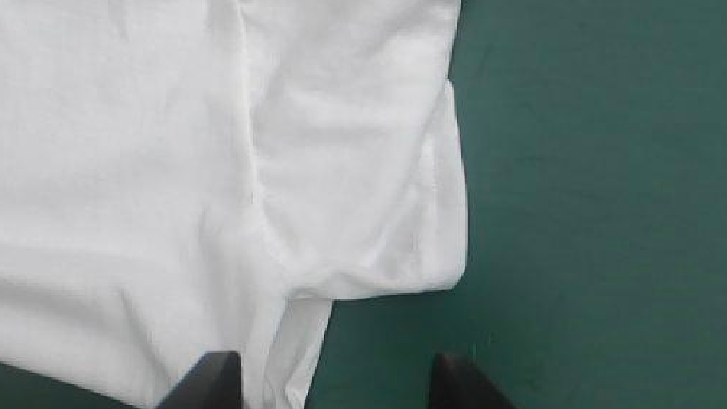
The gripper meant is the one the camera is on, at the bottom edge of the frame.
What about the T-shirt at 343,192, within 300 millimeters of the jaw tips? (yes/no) Yes
